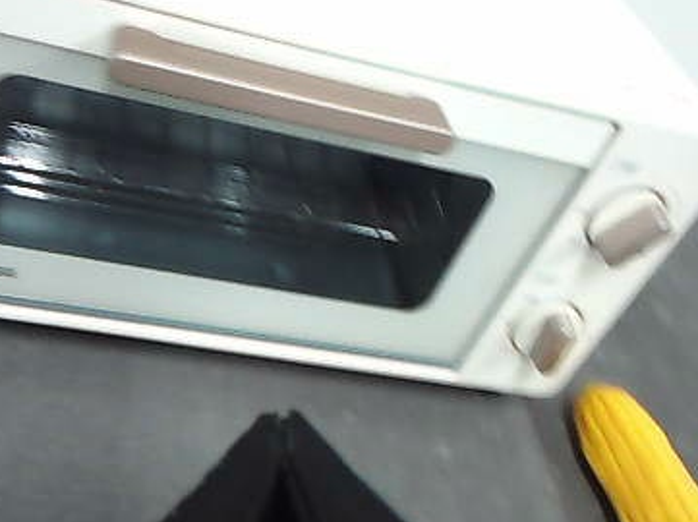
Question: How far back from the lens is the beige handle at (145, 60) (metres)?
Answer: 0.311 m

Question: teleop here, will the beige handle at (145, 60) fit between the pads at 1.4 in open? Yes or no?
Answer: Yes

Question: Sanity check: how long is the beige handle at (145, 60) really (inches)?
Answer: 5.1 in

